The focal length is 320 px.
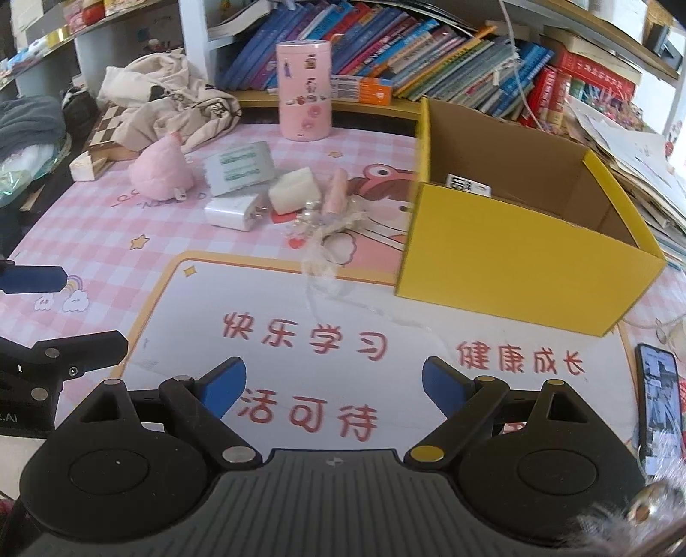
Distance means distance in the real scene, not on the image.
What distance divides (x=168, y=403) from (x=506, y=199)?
45.3 centimetres

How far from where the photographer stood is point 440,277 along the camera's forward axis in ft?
0.817

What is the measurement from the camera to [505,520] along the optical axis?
1.33 inches

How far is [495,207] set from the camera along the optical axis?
18.6cm

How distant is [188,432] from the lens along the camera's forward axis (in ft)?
0.202

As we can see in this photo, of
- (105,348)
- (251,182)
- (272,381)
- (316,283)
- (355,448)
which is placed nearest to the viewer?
(105,348)

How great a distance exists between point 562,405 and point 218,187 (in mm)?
345

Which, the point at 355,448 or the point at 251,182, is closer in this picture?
the point at 355,448

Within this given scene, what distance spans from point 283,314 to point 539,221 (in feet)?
0.700

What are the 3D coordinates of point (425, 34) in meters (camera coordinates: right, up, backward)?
(0.168, 0.449, -0.423)

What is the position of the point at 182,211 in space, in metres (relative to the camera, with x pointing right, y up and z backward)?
(-0.187, 0.094, -0.366)

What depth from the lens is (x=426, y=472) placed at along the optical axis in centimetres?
5.0

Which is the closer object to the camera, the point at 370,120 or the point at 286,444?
the point at 286,444

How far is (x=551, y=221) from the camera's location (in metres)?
0.178

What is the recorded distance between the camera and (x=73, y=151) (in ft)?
1.502

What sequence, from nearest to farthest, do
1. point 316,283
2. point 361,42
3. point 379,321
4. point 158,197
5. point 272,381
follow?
1. point 272,381
2. point 379,321
3. point 316,283
4. point 158,197
5. point 361,42

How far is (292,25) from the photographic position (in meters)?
0.453

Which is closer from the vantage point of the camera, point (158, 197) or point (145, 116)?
point (158, 197)

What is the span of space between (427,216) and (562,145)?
28.0 centimetres

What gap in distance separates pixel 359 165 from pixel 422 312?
25.3cm

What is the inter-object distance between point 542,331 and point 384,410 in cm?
17.3

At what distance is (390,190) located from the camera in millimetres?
390

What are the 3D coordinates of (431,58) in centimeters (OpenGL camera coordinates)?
(18.6, 41.8, -46.1)
